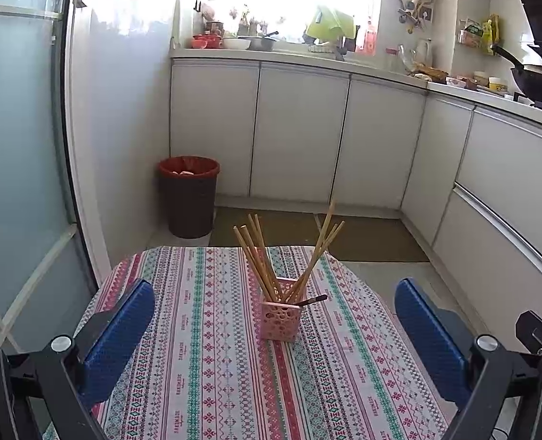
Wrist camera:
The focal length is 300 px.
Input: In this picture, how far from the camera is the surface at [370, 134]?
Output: ~129.2 cm.
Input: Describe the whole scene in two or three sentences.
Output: A table with a striped, patterned cloth stands in a kitchen, with a pink holder full of wooden sticks or utensils on it. Behind it are pale cabinets, a dark bin and a counter crowded with bowls and other kitchen items. Two dark blue gripper pads show at the left and right.
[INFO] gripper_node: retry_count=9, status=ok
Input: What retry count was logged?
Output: 9 retries
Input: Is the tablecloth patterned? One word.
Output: Yes
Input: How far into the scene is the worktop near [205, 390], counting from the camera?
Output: ~41.3 cm.
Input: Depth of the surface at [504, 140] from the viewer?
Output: ~70.5 cm.
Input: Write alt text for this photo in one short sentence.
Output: A pink holder of wooden sticks stands on a striped tablecloth in a kitchen, between two gripper fingers.
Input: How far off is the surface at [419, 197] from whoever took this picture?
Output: ~129.3 cm.
